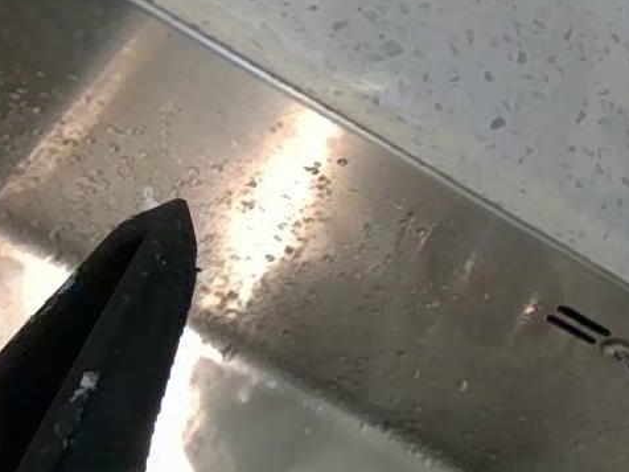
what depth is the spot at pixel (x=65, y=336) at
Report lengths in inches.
Looks like 3.9 in.
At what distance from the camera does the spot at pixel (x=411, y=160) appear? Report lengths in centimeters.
About 22.0 cm from the camera.
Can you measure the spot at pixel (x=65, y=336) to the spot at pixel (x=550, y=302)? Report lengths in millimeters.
Best guess: 174 mm.
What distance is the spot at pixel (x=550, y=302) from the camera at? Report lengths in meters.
About 0.244 m from the camera.
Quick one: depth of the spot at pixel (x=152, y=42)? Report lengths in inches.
The camera is 9.1 in from the spot at pixel (x=152, y=42).
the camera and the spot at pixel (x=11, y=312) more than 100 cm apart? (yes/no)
No
